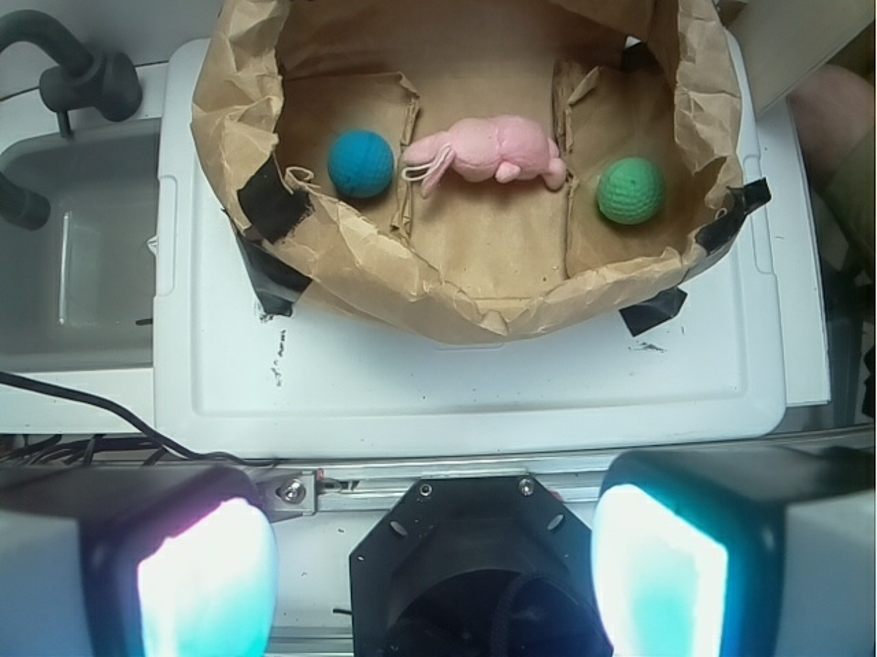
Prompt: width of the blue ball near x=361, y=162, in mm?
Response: Approximately 40 mm

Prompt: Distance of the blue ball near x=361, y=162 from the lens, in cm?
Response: Approximately 26.9 cm

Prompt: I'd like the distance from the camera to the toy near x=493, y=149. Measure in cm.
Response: Approximately 26.4 cm

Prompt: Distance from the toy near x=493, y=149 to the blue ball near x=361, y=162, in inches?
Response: Approximately 3.1 in

